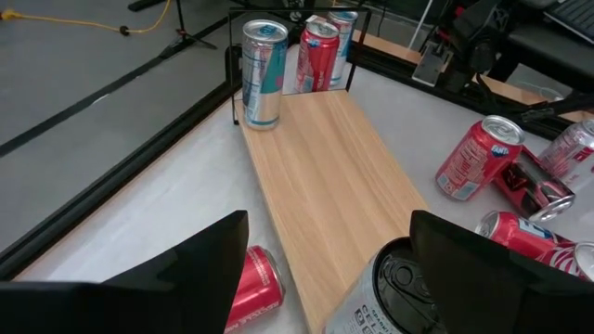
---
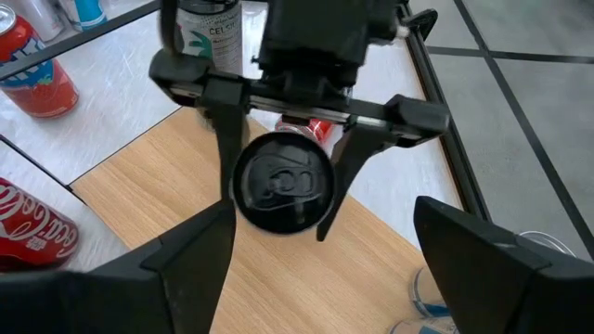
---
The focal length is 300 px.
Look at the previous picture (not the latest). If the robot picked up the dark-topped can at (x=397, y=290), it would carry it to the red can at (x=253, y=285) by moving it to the left in the frame.
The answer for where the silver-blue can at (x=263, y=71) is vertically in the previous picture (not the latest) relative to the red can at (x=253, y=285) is up.
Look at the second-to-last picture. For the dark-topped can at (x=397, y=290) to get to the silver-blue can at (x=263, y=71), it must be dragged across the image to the left.
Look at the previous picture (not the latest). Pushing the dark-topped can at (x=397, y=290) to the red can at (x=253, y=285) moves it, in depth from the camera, farther
